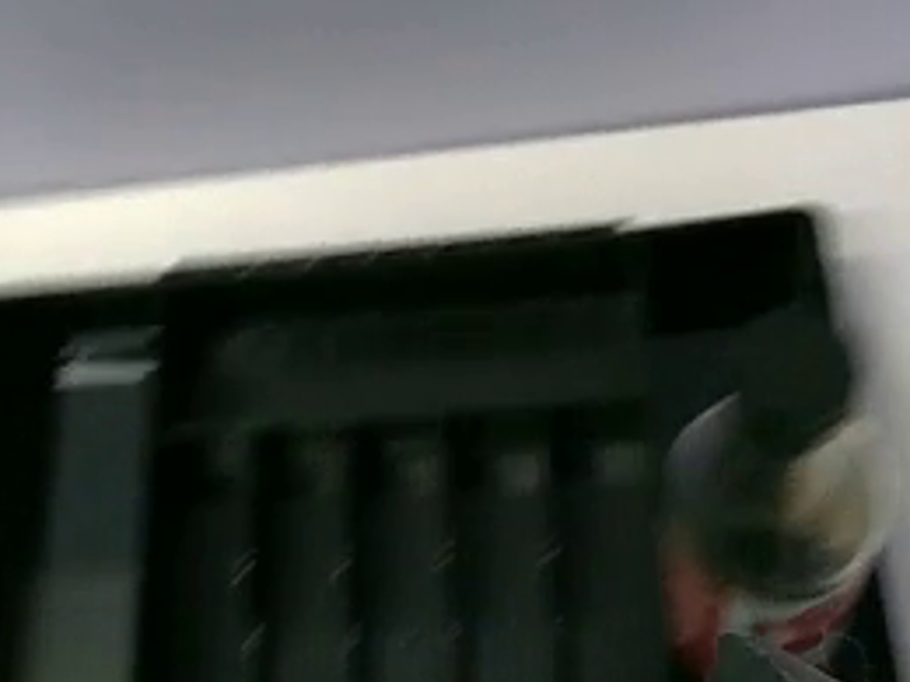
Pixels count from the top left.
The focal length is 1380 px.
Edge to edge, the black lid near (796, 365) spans 3 cm.
